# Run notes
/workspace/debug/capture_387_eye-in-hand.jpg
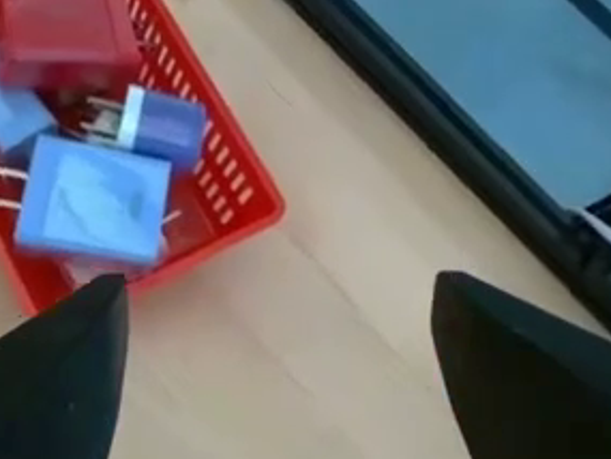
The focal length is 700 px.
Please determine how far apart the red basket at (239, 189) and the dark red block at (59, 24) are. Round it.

around 10cm

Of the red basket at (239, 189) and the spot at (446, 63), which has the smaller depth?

the red basket at (239, 189)

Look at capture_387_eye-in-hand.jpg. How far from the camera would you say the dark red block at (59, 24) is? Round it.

around 27cm

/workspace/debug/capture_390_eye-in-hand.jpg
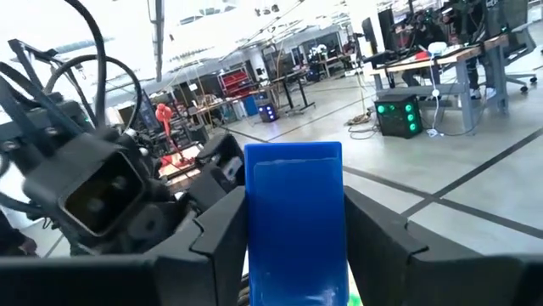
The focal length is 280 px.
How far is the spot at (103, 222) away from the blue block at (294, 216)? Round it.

around 14cm

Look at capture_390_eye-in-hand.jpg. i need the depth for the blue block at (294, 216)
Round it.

around 9cm

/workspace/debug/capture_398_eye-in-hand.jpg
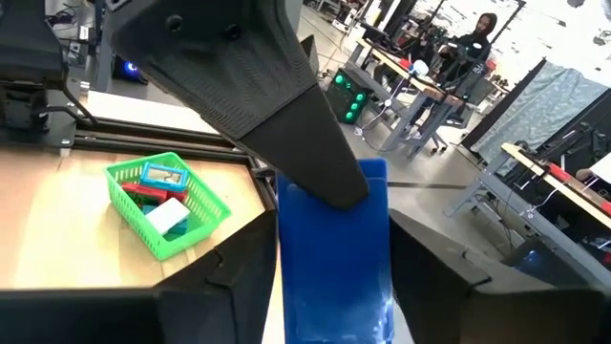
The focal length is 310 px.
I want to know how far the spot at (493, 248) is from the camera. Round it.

around 286cm

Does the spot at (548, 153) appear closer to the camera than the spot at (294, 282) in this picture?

no

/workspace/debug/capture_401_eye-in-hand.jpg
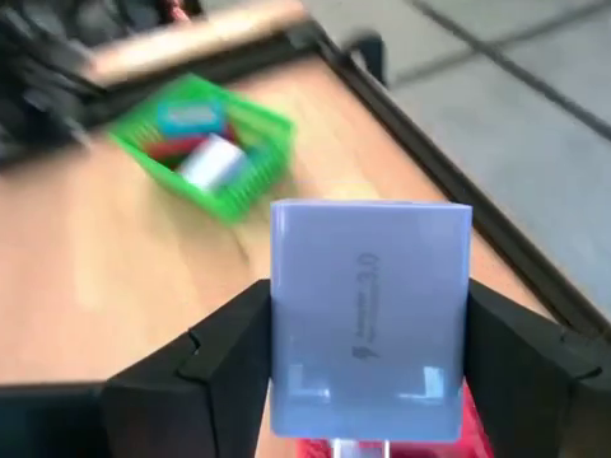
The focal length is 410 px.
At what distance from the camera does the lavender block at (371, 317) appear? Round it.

around 9cm

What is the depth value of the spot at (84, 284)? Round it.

around 38cm

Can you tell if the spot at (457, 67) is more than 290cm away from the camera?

no

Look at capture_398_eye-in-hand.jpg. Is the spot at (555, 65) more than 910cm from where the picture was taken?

no

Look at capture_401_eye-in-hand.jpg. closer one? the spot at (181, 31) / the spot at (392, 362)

the spot at (392, 362)

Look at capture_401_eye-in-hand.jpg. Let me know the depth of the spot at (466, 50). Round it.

around 199cm

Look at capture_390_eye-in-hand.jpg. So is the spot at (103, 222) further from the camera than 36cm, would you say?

no

